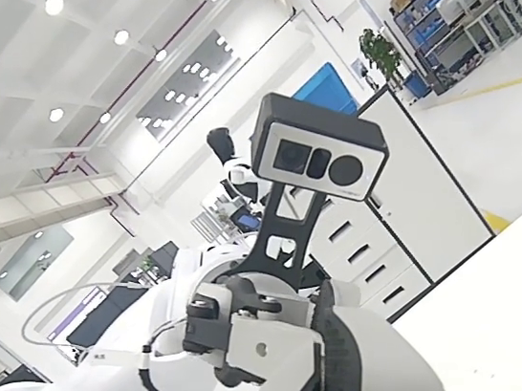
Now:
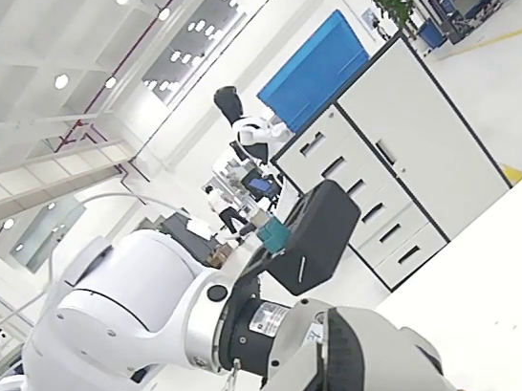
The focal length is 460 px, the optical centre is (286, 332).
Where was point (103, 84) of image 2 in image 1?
[98, 119]
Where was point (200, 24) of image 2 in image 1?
[195, 66]
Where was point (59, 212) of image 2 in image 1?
[46, 241]
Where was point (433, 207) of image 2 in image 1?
[417, 250]
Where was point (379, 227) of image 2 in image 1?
[364, 267]
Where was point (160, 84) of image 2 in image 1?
[153, 121]
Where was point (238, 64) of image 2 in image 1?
[231, 106]
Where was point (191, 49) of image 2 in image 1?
[186, 89]
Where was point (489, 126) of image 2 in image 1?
[470, 174]
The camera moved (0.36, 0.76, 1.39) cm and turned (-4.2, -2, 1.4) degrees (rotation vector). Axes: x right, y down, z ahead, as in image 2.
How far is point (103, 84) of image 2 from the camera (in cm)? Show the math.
Same point in image 1: (98, 119)
Lens distortion: small
With the camera's turn undone = (98, 119) rotated by (4.2, 2, -1.4) degrees = (104, 85)
Disparity in x = 104 - 103 = 1 px, too small to triangulate
Depth: about 549.9 cm
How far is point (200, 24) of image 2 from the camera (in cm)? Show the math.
Same point in image 1: (195, 66)
Lens distortion: small
With the camera's turn undone = (195, 66) rotated by (4.2, 2, -1.4) degrees = (201, 23)
Disparity in x = 201 - 200 = 1 px, too small to triangulate
Depth: about 535.7 cm
